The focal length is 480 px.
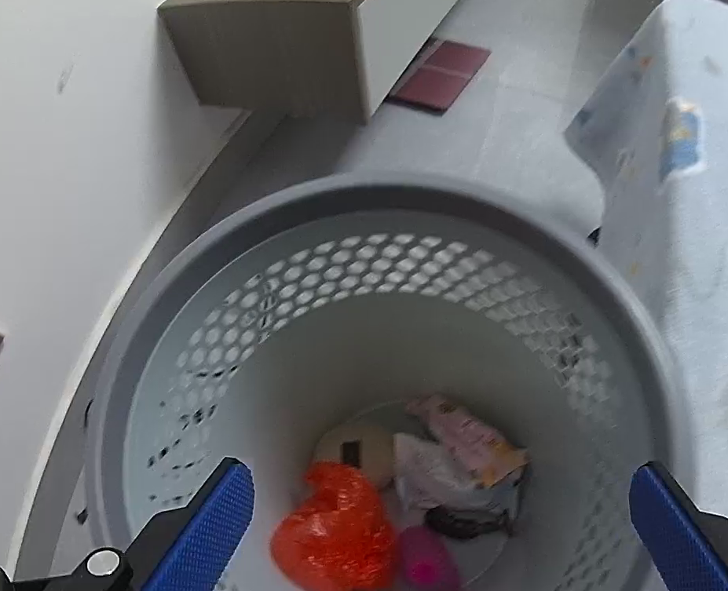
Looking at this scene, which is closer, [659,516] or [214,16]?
[659,516]

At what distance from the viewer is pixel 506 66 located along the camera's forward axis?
3.203 feet

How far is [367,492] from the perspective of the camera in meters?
0.34

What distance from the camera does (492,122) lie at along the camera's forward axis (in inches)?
34.91

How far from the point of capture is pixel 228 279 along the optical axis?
246mm

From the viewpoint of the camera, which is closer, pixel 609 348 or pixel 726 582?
pixel 726 582

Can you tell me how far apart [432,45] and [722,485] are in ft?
3.60

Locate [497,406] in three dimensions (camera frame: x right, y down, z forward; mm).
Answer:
(97, 82, 337)

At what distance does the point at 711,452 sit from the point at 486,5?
51.87 inches

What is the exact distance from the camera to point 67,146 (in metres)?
0.53

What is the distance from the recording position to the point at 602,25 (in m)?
1.07

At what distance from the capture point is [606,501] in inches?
7.97

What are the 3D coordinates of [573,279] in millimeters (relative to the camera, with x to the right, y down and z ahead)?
(95, -8, 204)

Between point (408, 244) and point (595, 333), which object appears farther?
point (408, 244)

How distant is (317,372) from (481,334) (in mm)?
119

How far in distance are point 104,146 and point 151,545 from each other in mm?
660

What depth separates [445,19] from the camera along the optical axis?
3.599 feet

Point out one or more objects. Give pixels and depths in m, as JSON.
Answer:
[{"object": "basket", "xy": [254, 246], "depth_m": 0.244}, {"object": "red bag", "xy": [332, 542], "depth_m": 0.303}]
